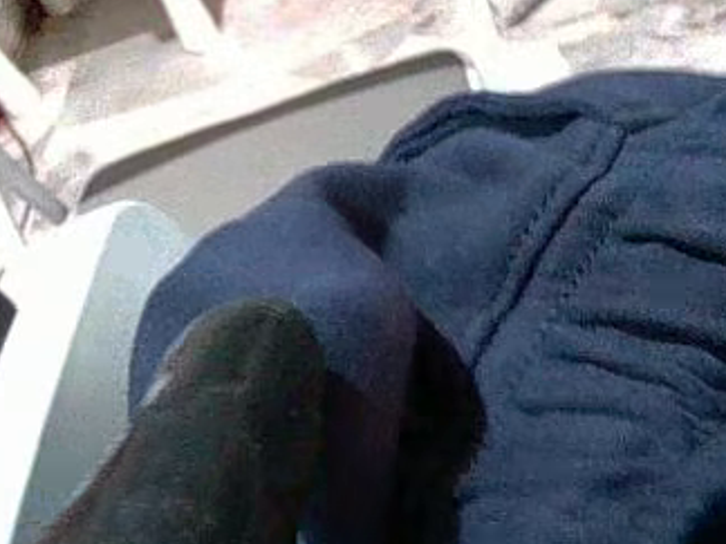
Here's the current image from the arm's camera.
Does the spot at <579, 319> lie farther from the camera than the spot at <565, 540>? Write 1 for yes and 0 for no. 1
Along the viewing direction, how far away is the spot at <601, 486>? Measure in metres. Looking through the camera, the spot at <601, 486> is about 0.096 m away.
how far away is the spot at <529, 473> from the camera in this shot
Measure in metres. The spot at <529, 473> sits 0.102 m from the camera.
